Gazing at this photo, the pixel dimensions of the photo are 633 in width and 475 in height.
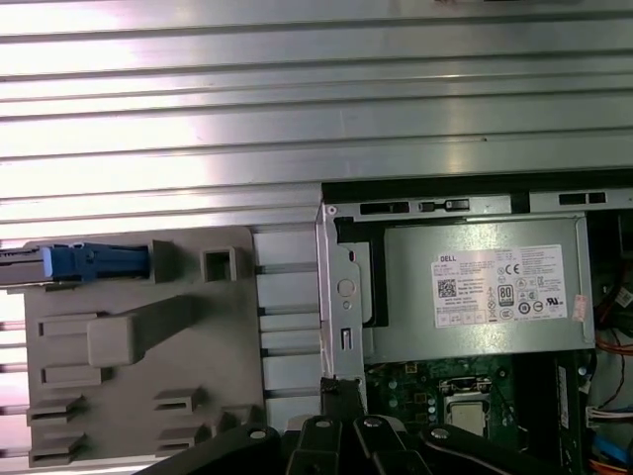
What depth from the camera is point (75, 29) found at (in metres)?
0.381

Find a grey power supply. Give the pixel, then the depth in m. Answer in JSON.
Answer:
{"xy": [476, 287], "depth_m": 0.223}

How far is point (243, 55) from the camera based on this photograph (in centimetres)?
38.4

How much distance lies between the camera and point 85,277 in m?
0.245

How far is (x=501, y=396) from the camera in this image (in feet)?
1.160

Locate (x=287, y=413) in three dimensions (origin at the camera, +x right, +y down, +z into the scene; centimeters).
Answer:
(-2.8, 16.3, 37.1)

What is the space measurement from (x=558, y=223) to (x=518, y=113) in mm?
213

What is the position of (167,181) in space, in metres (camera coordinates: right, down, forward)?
(-0.145, -0.059, 0.379)

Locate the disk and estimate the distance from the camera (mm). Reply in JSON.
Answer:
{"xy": [95, 263], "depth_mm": 254}

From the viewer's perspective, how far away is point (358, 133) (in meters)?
0.385

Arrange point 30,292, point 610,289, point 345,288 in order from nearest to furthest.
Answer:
point 345,288 → point 610,289 → point 30,292

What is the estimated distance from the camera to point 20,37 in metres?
0.380

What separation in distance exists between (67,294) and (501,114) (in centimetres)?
45.7

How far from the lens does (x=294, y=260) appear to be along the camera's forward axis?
1.242ft

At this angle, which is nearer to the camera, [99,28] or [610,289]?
[610,289]

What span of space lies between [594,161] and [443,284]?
0.286m

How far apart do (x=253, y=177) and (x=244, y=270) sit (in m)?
0.091

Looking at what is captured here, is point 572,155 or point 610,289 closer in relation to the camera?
point 610,289

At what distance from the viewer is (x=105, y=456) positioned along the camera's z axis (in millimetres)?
362
